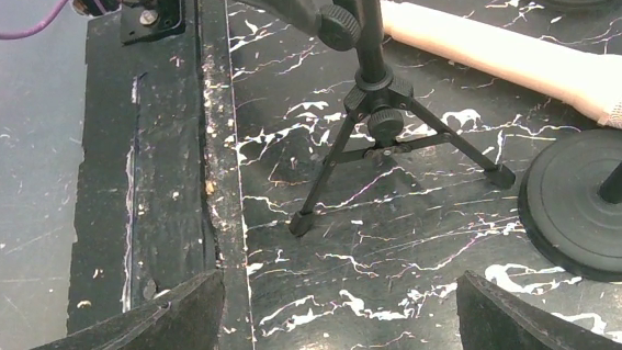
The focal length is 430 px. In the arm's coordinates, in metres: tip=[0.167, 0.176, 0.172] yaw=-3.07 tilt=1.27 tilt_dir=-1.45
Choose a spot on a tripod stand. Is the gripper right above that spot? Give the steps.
Tripod stand: pixel (352, 23)
Spot straight below the gripper: (378, 344)
Error right in the picture ≈ 0.008 m, ignoring height (the point only appears left of the landing spot because of the viewpoint)
Error up in the picture ≈ 0.119 m
Picture right, in the arm's axes = (cos(yaw), sin(yaw)) = (cos(-3.07), sin(-3.07)) = (-0.997, -0.072)
Picture up, in the arm's axes = (-sin(yaw), cos(yaw)) = (0.072, -0.997)
Move = error right × picture right + error up × picture up = 0.008 × (-0.997, -0.072) + 0.119 × (0.072, -0.997) = (0.001, -0.119) m
New position = tip + move = (0.167, 0.176) + (0.001, -0.119) = (0.168, 0.057) m
Distance to move = √(0.001² + (-0.119)²) = 0.119 m
Lined up (within 0.02 m)? 0.119 ≥ 0.02, so no
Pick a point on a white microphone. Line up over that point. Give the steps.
White microphone: pixel (615, 89)
Spot straight below the gripper: (378, 344)
Error right in the picture ≈ 0.172 m
Error up in the picture ≈ 0.157 m
Picture right, in the arm's axes = (cos(yaw), sin(yaw)) = (cos(-3.07), sin(-3.07)) = (-0.997, -0.072)
Picture up, in the arm's axes = (-sin(yaw), cos(yaw)) = (0.072, -0.997)
Move = error right × picture right + error up × picture up = 0.172 × (-0.997, -0.072) + 0.157 × (0.072, -0.997) = (-0.160, -0.169) m
New position = tip + move = (0.167, 0.176) + (-0.160, -0.169) = (0.007, 0.007) m
Distance to move = √((-0.160)² + (-0.169)²) = 0.233 m
Lined up already (within 0.02 m)? 0.233 ≥ 0.02, so no
